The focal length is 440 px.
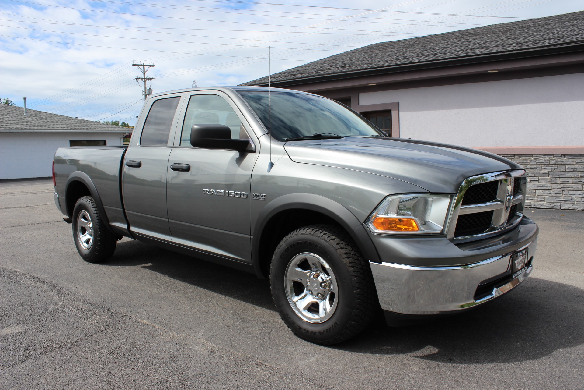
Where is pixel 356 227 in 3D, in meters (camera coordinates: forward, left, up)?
(2.85, -0.41, -0.21)

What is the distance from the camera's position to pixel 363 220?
284 cm

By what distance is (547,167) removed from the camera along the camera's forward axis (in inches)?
354

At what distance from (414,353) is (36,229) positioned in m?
7.36

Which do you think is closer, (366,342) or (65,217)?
(366,342)

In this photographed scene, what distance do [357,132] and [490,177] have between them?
154 cm

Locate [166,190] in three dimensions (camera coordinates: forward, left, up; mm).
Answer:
(4215, 1191, 39)

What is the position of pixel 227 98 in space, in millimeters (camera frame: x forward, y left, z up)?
(4012, 586, 875)

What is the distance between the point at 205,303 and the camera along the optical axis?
4.10 m

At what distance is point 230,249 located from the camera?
3.76 metres

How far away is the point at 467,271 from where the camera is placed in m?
2.68

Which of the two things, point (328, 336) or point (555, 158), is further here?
point (555, 158)

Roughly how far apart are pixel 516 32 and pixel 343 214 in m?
10.7

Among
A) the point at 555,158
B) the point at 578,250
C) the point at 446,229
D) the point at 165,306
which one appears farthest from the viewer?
the point at 555,158

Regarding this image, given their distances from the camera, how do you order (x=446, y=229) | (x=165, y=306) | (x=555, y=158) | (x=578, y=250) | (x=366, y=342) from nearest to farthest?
(x=446, y=229) → (x=366, y=342) → (x=165, y=306) → (x=578, y=250) → (x=555, y=158)

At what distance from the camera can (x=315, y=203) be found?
306 cm

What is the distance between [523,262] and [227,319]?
2335 mm

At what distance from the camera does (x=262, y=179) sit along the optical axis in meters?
3.43

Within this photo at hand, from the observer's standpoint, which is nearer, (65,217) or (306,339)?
(306,339)

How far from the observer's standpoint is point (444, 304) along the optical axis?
106 inches

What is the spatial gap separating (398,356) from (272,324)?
106cm

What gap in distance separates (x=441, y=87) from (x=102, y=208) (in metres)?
8.36

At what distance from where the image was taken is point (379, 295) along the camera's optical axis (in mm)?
2832
